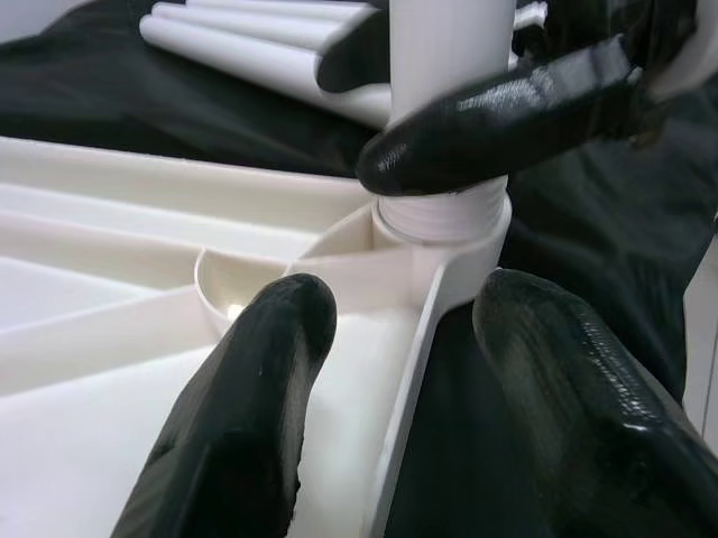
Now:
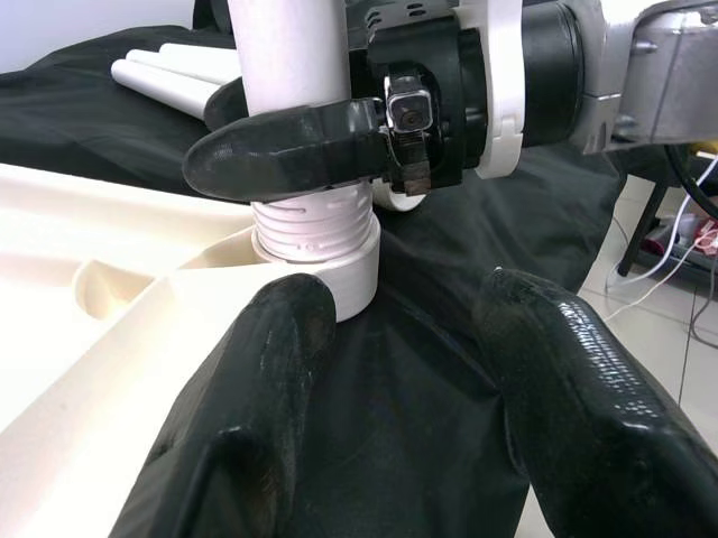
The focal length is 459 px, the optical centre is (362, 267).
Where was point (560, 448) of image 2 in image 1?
on the gripper
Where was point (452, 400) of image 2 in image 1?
hidden
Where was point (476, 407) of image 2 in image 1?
hidden
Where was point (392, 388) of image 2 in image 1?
hidden
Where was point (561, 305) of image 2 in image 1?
on the gripper
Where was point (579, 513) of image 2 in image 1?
on the gripper
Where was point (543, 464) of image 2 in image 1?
on the gripper
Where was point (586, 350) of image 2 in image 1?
on the gripper
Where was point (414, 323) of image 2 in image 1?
hidden
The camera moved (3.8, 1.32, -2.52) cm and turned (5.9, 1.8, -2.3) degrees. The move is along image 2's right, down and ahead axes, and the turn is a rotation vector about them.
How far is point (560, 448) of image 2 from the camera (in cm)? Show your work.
In image 1: it moves with the camera, so can't triangulate
Depth ≈ 6.3 cm
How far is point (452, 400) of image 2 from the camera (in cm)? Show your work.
In image 1: hidden, so can't triangulate
Depth ≈ 18.6 cm
